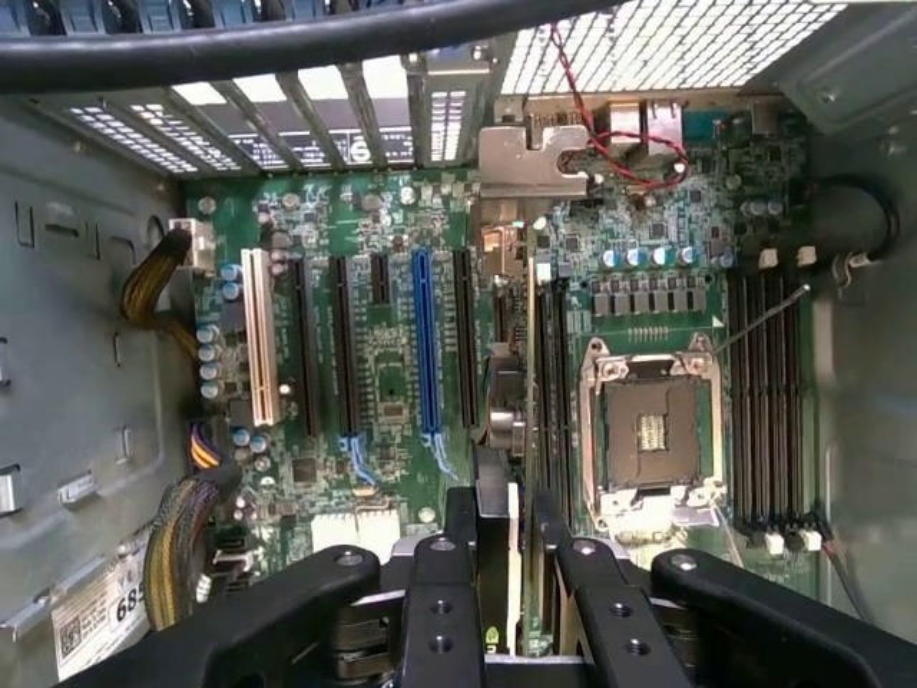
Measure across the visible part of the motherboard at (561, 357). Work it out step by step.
Real size ≈ 31.5 cm
Opposite edges: (199, 367), (805, 351)
Apparent size = sqrt((805 - 199)^2 + (367 - 351)^2) = 606 px
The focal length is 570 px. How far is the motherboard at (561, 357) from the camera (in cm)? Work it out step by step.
Distance = focal length * real size / apparent size = 570 * 31.5 / 606 = 29.6 cm
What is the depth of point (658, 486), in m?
0.296
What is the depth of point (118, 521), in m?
0.221
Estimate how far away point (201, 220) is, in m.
0.283
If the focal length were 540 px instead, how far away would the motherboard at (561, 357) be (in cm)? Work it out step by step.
Distance = focal length * real size / apparent size = 540 * 31.5 / 606 = 28.1 cm
